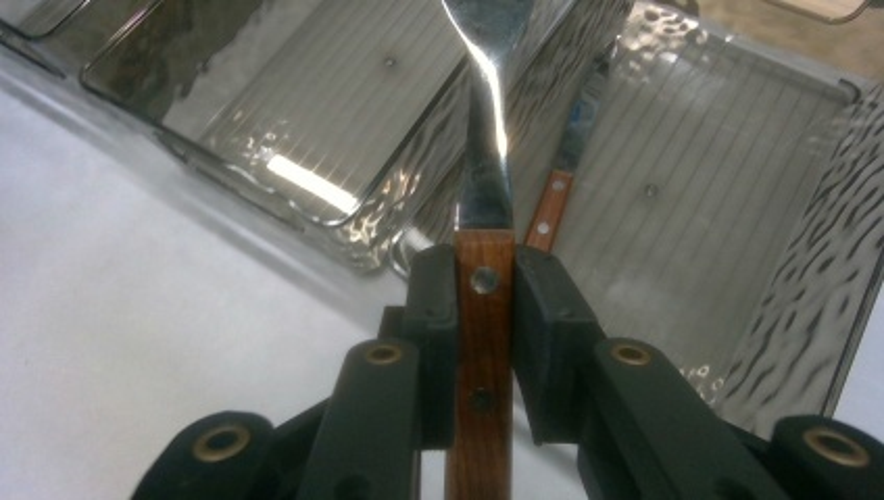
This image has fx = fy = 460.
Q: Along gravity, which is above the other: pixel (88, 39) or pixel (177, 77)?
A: Pixel (88, 39).
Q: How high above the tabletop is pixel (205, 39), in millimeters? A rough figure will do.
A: 43 mm.
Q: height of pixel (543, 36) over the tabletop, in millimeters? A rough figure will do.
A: 76 mm.
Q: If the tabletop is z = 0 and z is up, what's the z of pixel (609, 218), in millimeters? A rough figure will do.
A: 0 mm.
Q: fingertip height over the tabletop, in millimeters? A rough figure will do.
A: 127 mm.
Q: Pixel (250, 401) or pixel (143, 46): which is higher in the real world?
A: Pixel (143, 46).
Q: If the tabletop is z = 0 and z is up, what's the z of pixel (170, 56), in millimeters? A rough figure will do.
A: 51 mm.
